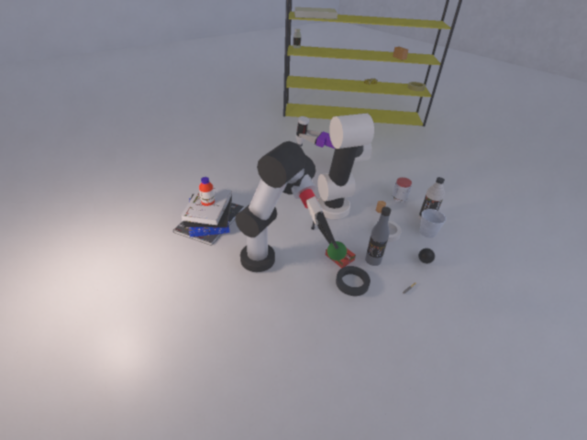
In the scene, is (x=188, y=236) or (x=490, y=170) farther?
(x=490, y=170)

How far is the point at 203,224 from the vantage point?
1307 mm

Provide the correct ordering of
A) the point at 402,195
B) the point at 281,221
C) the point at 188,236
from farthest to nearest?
the point at 402,195 → the point at 281,221 → the point at 188,236

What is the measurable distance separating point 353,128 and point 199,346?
82.2 cm

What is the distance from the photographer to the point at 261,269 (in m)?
1.20

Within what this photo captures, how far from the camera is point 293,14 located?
6.527ft

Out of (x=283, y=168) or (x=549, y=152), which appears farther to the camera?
(x=549, y=152)

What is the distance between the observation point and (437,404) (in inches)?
35.11

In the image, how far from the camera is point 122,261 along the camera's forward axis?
4.006 feet

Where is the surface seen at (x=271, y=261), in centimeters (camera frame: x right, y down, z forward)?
(-7.7, 14.3, 120.7)

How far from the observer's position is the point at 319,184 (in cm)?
143.9

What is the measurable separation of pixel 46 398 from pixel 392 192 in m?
1.42

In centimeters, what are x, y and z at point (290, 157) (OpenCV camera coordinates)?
(-0.8, -16.2, 91.2)

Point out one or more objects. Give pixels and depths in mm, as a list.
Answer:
- book (206, 212): 1310 mm
- bottle (379, 238): 1177 mm

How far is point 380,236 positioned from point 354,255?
131 mm

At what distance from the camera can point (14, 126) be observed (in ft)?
6.48

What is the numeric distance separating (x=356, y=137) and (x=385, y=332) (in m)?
0.63

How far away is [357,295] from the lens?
114.6 centimetres
